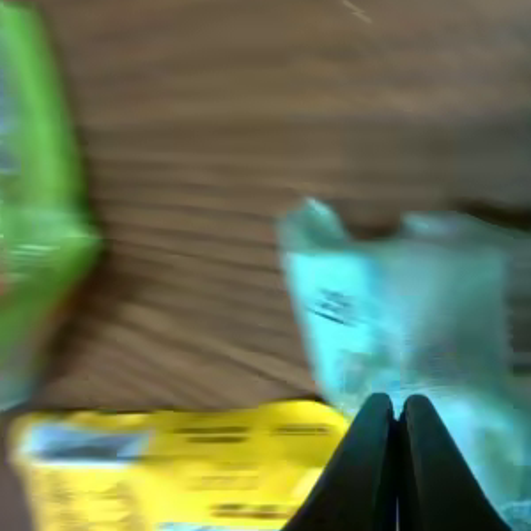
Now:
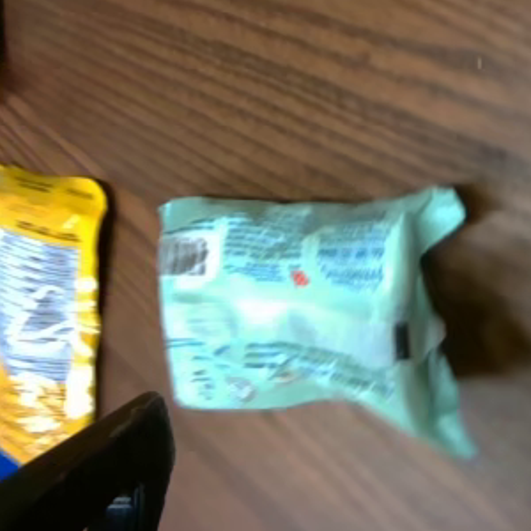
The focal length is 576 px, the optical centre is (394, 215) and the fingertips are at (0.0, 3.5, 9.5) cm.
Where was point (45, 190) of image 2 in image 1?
[238, 439]
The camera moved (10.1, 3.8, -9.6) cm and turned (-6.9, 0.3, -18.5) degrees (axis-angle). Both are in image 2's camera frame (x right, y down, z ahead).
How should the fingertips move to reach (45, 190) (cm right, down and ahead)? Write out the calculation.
In image 1: (238, 439)
Lens distortion: small
With the camera's turn undone = (238, 439) rotated by (6.9, -0.3, 18.5) degrees = (190, 305)
Parallax in x = 190 − 45 = 145 px
Pixels from centre = 190 − 394 = -204 px
Depth = (focal length × move right − pixels from centre × move ahead) ÷ parallax = (576 × 10.1 − (-204) × (-9.6)) ÷ 145 = (5817.6 − 1958.4) ÷ 145 = 3859.2 ÷ 145 = 26.6 cm
Right of the camera ≈ -16.3 cm
Down from the camera ≈ -1.2 cm
Offset = (right, down, depth) − fingertips = (-16.3, -1.2, 26.6) − (0.0, 3.5, 9.5) = (-16.3, -4.7, 17.1) cm
Would closing now pinch that exact spot? no
